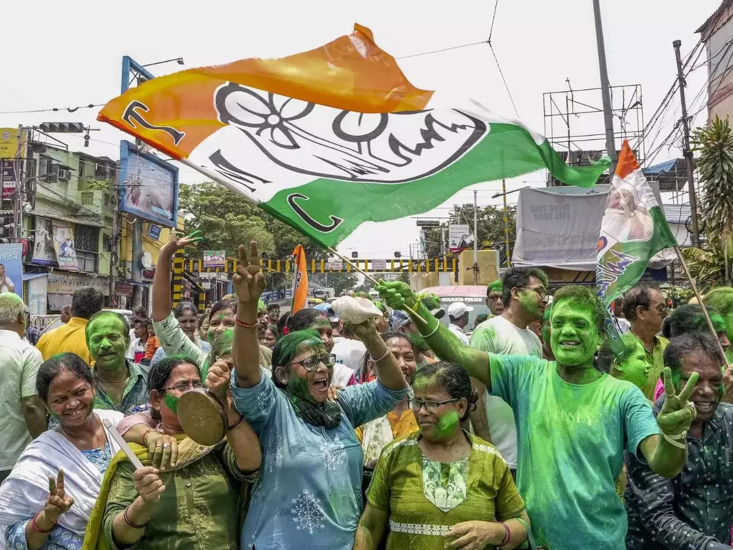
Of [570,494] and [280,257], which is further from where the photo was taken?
[280,257]

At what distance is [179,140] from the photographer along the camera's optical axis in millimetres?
3775

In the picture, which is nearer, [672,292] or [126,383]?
[126,383]

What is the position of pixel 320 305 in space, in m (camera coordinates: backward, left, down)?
(-7.93, 0.50, 0.33)

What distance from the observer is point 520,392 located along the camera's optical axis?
3.09 metres

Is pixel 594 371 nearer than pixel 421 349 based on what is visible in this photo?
Yes

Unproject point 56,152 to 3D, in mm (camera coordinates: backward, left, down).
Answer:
(-32250, 13789, -5448)

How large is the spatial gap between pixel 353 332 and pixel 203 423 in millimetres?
776

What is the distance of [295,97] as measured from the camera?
4152 millimetres

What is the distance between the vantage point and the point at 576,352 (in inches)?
116

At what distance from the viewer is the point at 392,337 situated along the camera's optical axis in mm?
4215

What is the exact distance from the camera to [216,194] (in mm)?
44250

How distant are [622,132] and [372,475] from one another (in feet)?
40.6

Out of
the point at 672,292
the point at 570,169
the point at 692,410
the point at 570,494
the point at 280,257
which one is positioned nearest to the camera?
the point at 692,410

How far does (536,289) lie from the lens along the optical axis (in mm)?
4340

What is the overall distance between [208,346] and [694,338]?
4251 millimetres

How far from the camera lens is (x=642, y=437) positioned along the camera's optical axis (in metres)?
2.67

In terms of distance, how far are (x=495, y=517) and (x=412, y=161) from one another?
2.04m

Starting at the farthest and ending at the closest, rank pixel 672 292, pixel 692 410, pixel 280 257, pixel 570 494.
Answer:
1. pixel 280 257
2. pixel 672 292
3. pixel 570 494
4. pixel 692 410

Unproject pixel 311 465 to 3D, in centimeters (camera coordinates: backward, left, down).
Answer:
(-280, 21, 73)

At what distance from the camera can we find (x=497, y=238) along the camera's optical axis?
4378cm

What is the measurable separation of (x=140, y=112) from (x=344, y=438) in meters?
2.09

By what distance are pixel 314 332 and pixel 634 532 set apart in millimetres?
1603
